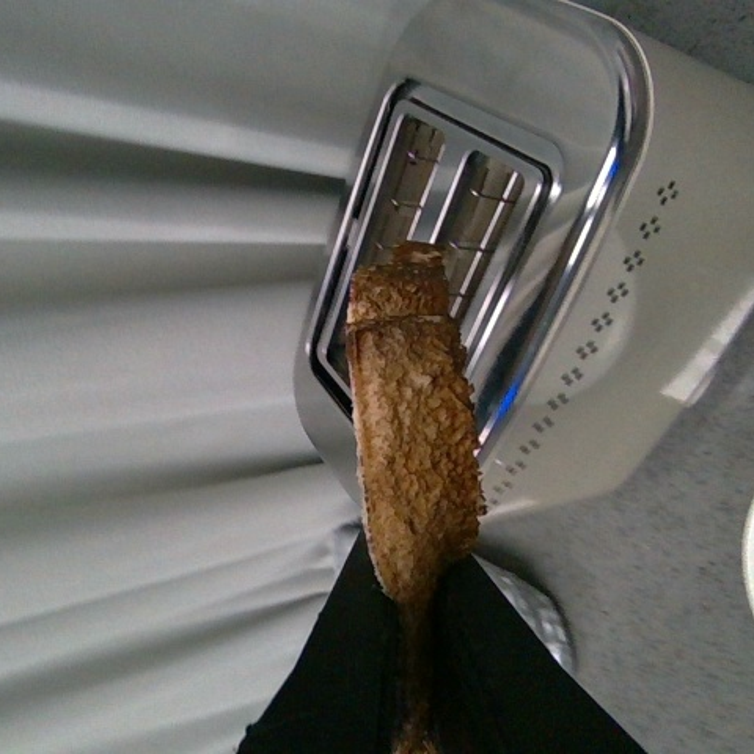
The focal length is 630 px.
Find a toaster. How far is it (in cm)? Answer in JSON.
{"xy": [613, 195], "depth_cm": 21.3}
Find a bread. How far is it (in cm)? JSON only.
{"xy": [415, 424], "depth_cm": 8.0}
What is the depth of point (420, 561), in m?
0.08
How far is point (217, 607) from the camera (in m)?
0.56
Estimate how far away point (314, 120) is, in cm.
37.1
